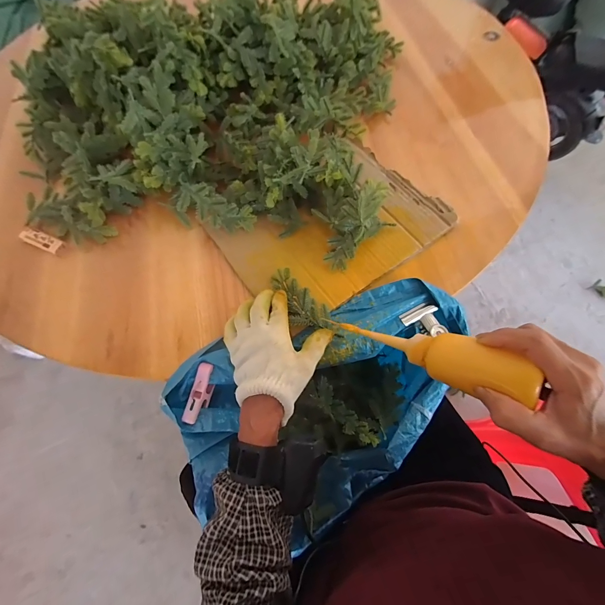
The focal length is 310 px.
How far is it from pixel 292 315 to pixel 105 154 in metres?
0.415

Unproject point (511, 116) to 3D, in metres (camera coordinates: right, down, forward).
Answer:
(0.364, -0.325, 0.543)

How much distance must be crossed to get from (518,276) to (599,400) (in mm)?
1190

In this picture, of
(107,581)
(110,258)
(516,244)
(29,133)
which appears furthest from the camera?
(516,244)

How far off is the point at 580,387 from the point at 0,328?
636mm

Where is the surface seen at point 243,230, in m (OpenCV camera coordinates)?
(-0.087, -0.105, 0.457)

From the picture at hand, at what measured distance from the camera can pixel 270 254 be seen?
44.2 cm

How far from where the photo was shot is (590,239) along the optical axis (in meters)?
1.286

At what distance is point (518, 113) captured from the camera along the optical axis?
54.3cm

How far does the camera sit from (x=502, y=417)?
23.2 cm

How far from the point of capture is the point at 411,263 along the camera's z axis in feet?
1.404

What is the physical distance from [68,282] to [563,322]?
60.24 inches

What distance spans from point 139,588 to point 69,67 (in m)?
1.234

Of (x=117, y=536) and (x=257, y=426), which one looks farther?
(x=117, y=536)

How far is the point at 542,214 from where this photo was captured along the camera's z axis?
1.282m

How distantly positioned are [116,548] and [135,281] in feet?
3.099

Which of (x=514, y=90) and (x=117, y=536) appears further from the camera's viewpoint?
(x=117, y=536)

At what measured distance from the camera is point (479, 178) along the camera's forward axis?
1.573ft

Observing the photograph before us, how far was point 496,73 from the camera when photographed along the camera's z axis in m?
0.590

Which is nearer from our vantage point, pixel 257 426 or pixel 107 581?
pixel 257 426

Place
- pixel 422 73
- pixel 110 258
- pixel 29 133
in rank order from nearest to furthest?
pixel 110 258 → pixel 29 133 → pixel 422 73

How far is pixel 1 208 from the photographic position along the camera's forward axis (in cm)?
50.7

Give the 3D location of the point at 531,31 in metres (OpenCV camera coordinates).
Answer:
(0.715, -0.846, 0.971)
